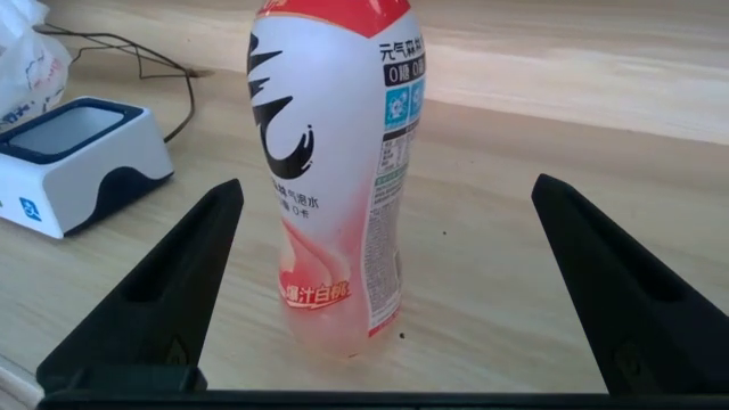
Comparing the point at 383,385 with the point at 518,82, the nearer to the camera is the point at 383,385.
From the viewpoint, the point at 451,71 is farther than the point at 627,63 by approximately 0.08 m.
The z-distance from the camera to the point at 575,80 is 0.45 m.
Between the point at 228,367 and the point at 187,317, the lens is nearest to the point at 187,317.
